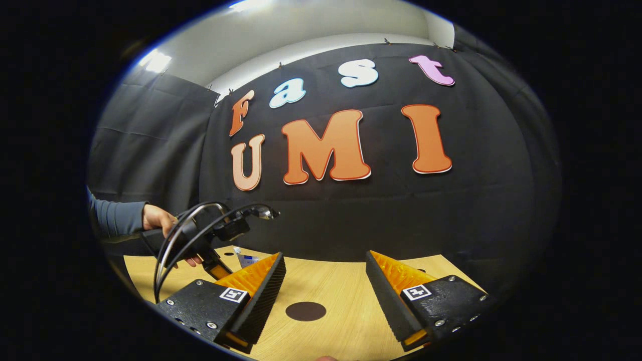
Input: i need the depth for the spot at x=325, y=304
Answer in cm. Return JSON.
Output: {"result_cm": 29.1}
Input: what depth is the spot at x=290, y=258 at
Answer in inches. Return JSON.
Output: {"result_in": 25.8}
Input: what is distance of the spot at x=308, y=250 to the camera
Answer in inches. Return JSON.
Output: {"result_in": 24.7}
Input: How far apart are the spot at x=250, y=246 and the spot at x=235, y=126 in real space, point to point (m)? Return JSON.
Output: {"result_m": 0.853}
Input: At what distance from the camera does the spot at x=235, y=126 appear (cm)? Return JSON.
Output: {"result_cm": 87.1}
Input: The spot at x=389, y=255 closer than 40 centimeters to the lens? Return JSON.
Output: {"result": false}
